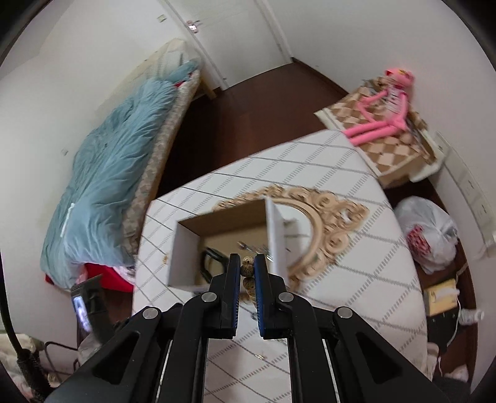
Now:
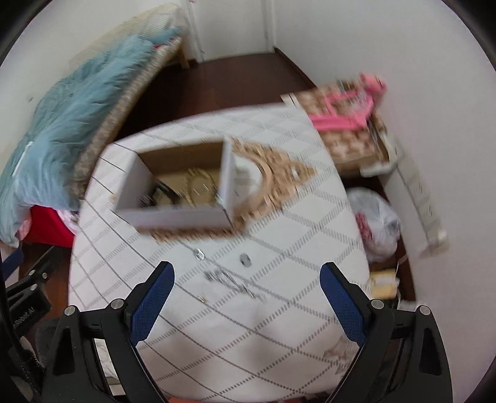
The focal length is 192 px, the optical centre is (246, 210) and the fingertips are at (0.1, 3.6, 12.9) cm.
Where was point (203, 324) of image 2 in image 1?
[262, 376]
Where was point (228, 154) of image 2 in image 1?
[272, 213]
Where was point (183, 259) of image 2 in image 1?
[241, 321]
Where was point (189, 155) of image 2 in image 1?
[233, 216]
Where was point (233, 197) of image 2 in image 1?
[286, 255]
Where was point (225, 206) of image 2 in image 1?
[278, 273]
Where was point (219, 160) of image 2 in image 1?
[264, 219]
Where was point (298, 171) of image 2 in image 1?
[349, 212]
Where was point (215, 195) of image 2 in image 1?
[266, 258]
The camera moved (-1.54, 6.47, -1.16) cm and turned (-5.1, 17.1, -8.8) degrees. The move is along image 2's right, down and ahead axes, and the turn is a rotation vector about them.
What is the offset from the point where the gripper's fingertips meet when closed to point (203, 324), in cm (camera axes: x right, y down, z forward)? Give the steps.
In image 1: (262, 376)
Lens distortion: too large to triangulate
Depth by eye ≈ 22.3 cm
Right of the camera ≈ -5.8 cm
Down from the camera ≈ 15.5 cm
Offset = (right, down, depth) - fingertips = (-5.8, 15.5, 22.3) - (0.1, 3.6, 12.9) = (-5.9, 11.9, 9.4) cm
Would the fingertips close on that exact spot? no
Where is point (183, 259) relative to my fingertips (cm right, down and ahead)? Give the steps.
In image 1: (241, 321)
Lens distortion: too large to triangulate
Depth by eye ≈ 26.8 cm
Right of the camera ≈ -9.5 cm
Down from the camera ≈ 7.3 cm
Offset = (right, down, depth) - fingertips = (-9.5, 7.3, 26.8) - (0.1, 3.6, 12.9) = (-9.6, 3.7, 13.9) cm
Would the fingertips close on that exact spot? no
